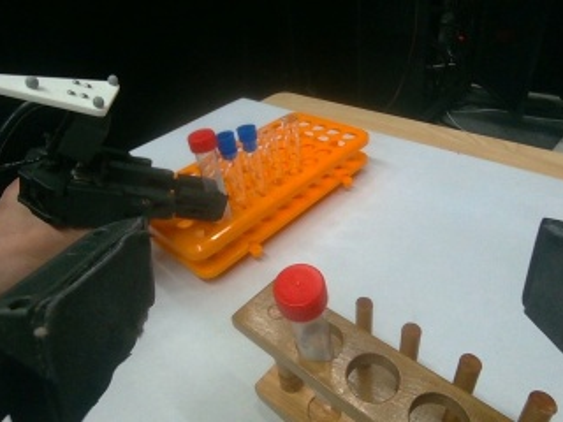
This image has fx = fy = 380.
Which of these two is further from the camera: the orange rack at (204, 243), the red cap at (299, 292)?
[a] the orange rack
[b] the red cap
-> a
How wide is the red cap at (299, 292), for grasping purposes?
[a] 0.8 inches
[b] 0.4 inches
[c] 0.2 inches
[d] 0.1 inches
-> a
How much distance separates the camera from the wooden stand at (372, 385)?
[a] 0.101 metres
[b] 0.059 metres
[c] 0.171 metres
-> c
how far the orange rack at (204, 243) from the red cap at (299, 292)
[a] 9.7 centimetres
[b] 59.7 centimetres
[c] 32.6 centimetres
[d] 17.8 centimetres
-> d
